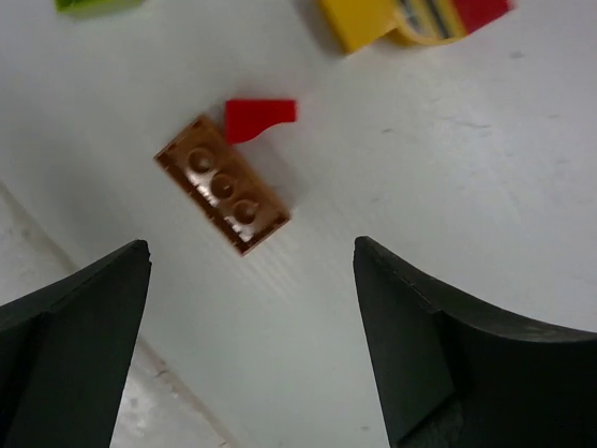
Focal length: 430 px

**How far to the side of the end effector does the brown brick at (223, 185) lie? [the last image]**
Left by 1.5 cm.

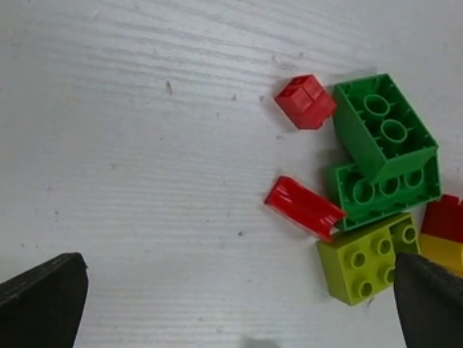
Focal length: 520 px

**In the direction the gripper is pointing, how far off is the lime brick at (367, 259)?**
Approx. 5.8 cm.

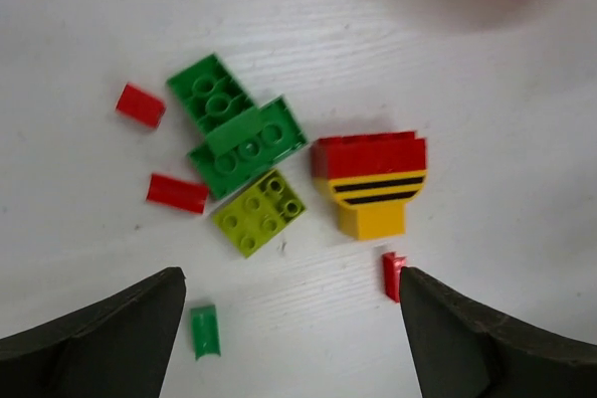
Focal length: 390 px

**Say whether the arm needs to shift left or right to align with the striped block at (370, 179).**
Right.

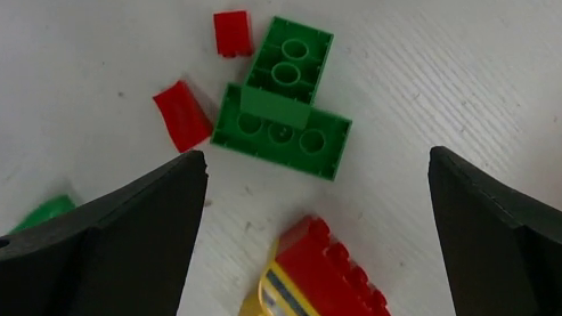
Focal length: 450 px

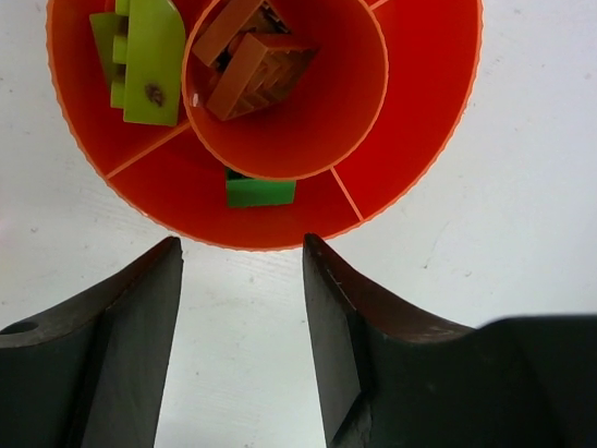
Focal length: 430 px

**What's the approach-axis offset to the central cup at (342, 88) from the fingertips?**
Approx. 4.9 cm.

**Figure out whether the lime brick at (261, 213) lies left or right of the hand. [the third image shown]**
Left.

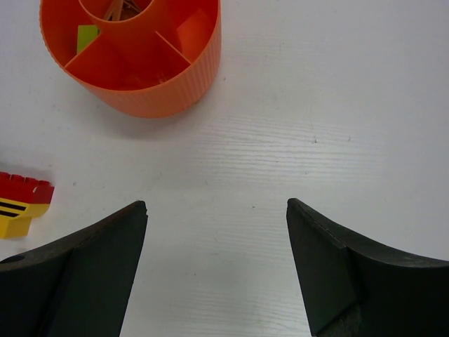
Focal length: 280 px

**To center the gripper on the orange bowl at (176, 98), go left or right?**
Left.

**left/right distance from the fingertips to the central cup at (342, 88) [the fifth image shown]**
Right by 3.7 cm.

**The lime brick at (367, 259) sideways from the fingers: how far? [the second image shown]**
Right by 6.0 cm.

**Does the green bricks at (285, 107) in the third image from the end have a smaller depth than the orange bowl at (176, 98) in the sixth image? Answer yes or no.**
Yes.

